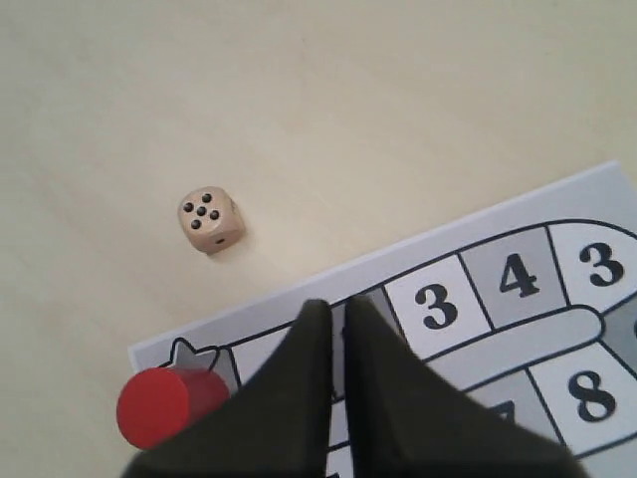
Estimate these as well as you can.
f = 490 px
Pixel [331, 449] appears at a camera distance of 10.0 inches.
Pixel [527, 87] has a depth from the camera of 11.8 inches.
Measured from the camera, pixel [95, 454] is 10.6 inches away.
distance from pixel [95, 454] to pixel [384, 85] is roughly 10.7 inches
Pixel [384, 85] sits 12.4 inches from the camera.
The distance from the camera to pixel [63, 402] is 11.0 inches.
From where the picture was taken, pixel [546, 391] is about 9.7 inches away.
